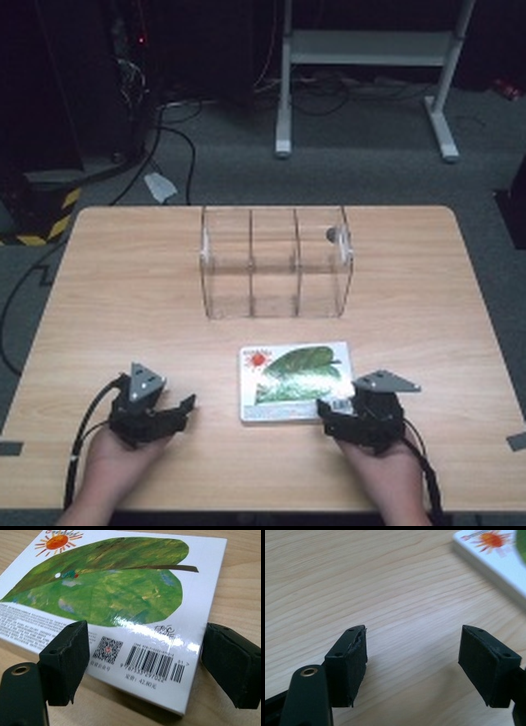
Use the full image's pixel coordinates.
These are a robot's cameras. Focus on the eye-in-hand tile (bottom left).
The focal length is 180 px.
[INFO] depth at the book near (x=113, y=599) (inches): 5
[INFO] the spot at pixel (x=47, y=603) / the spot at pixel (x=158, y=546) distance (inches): 4
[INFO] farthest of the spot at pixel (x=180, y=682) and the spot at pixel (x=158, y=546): spot at pixel (x=158, y=546)
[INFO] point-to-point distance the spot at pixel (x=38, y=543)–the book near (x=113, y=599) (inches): 5
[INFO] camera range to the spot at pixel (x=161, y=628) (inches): 4
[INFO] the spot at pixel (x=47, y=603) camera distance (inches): 5
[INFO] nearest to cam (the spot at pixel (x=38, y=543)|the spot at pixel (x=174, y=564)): spot at pixel (x=174, y=564)
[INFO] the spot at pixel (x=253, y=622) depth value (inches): 5
